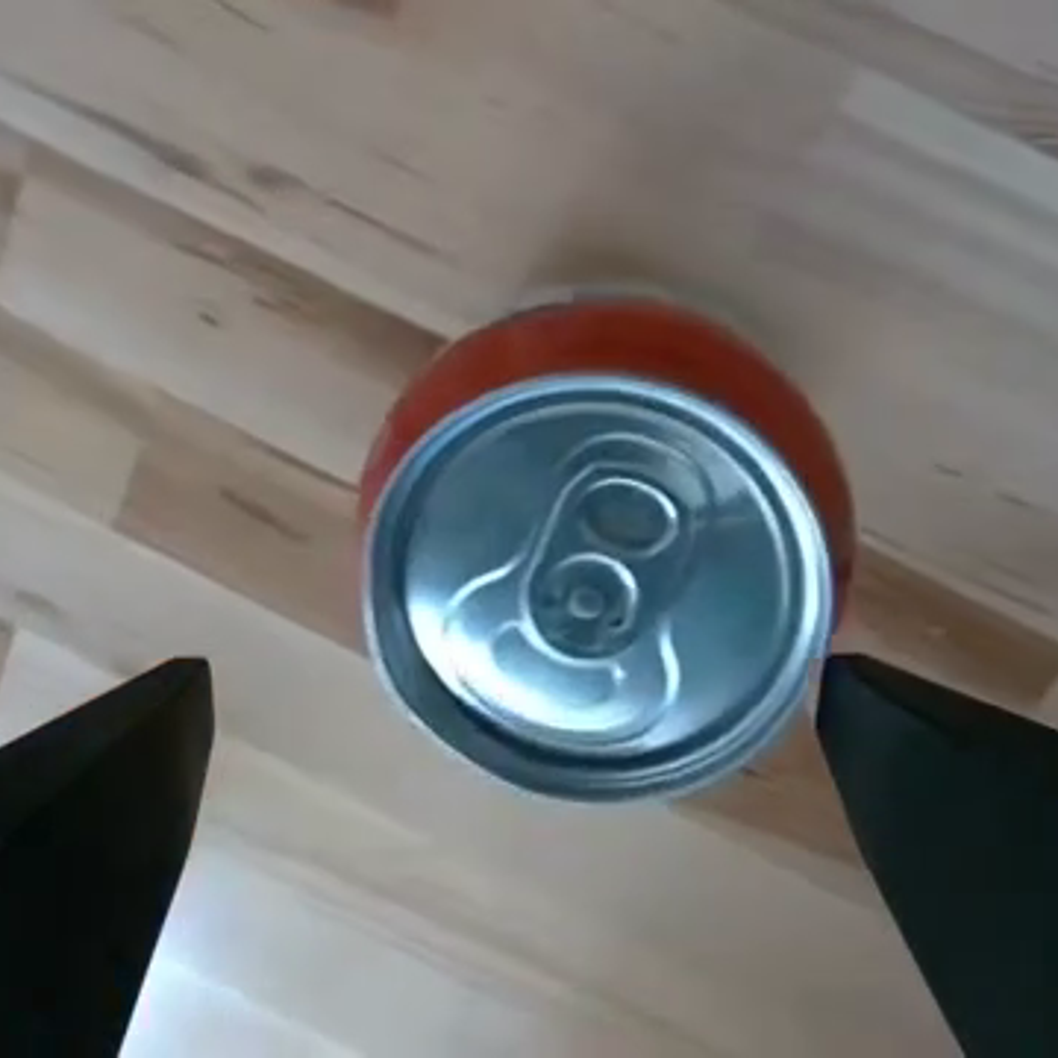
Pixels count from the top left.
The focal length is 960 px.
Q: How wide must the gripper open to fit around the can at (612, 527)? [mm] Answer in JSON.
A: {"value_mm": 59}
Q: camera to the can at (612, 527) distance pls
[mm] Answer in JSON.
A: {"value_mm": 112}
